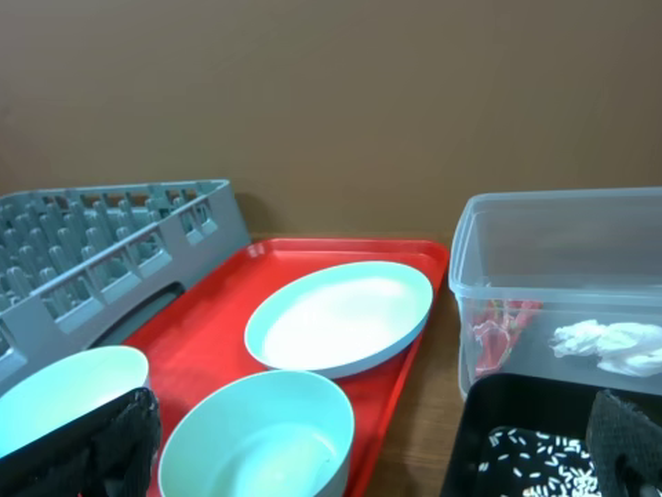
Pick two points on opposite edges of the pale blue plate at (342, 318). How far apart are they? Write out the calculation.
Actual size: about 18.7 cm
Opposite edges: (249, 351), (432, 290)
Size in the image = sqrt((432 - 249)^2 + (351 - 290)^2) = 193 px
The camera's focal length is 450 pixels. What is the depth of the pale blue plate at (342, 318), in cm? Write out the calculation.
Distance from the camera = focal length * actual size / size in the image = 450 * 18.7 / 193 = 43.6 cm
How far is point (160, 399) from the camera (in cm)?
38.9
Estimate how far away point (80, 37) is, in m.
0.647
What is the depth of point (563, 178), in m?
0.542
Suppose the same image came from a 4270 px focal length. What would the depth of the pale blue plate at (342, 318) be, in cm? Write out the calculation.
Distance from the camera = focal length * actual size / size in the image = 4270 * 18.7 / 193 = 413.7 cm
